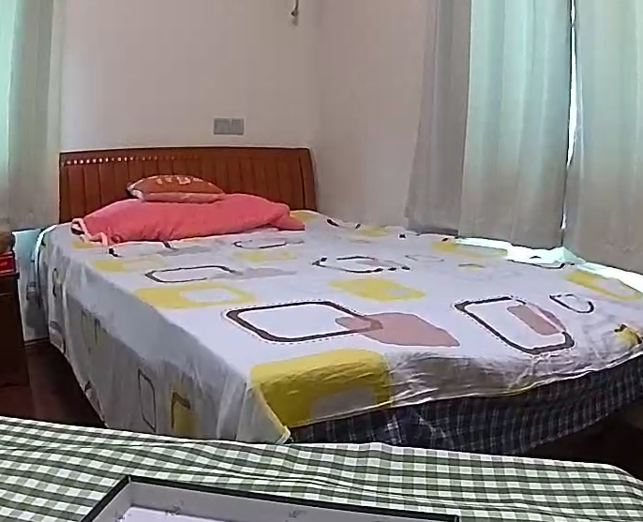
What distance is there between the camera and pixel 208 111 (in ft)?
9.620

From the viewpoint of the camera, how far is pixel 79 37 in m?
2.469

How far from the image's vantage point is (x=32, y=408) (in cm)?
192.8

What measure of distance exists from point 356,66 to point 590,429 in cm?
222.9

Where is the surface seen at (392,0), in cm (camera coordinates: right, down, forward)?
(34.0, -130.7, 262.6)

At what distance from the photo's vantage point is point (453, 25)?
7.200ft

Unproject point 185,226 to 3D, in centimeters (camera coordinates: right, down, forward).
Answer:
(-55.0, -15.2, 230.3)

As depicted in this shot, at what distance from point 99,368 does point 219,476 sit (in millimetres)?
947

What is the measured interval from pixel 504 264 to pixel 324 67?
1.804 metres

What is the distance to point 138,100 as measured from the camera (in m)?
2.702

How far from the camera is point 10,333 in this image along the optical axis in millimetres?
2102

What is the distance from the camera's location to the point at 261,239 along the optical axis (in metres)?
2.216

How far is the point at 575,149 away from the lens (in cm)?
184.3

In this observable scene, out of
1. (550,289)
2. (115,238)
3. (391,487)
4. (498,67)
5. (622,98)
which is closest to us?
(391,487)

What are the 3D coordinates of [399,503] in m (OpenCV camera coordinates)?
(0.079, 0.239, 0.531)

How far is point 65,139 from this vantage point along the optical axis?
8.249ft

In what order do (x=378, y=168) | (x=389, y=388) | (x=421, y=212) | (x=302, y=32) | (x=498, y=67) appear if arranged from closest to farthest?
(x=389, y=388) → (x=498, y=67) → (x=421, y=212) → (x=378, y=168) → (x=302, y=32)

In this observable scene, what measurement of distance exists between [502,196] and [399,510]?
169.9 centimetres

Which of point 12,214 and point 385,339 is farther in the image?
point 12,214

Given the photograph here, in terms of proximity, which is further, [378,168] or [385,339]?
[378,168]

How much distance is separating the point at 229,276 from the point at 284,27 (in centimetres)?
216.4

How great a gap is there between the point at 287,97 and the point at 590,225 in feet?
6.321

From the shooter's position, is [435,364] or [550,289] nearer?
[435,364]
